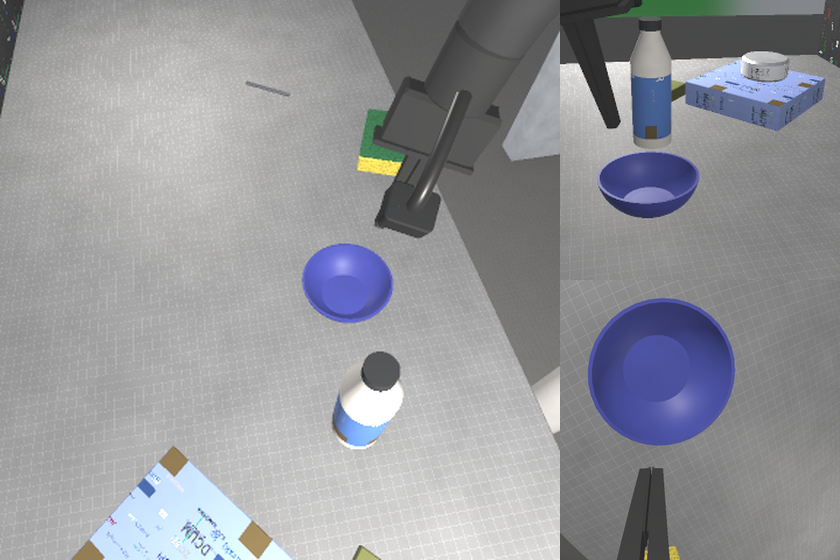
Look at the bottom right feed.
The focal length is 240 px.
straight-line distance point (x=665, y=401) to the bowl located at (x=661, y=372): 3 cm.
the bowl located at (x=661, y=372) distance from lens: 21 cm.
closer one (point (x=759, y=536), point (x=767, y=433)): Point (x=767, y=433).
